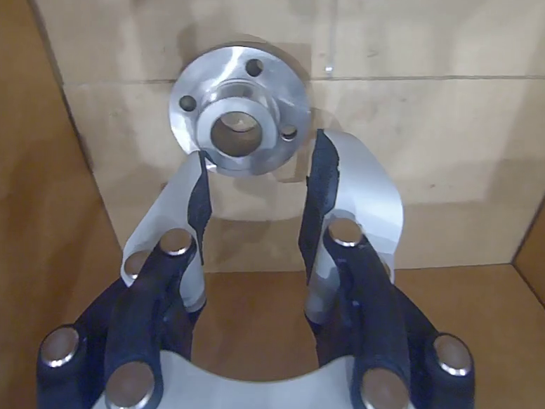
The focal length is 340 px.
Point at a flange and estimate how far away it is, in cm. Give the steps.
Location: (238, 104)
Opposite edges: (183, 72), (298, 148)
Span in the image = √((298 - 183)² + (148 - 72)²) = 138 px
True span ≈ 5.7 cm
Depth = focal length × true span / span in the image = 340 × 5.7 / 138 = 14.0 cm
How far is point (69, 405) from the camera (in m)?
0.062
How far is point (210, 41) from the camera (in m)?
0.137
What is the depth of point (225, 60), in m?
0.134
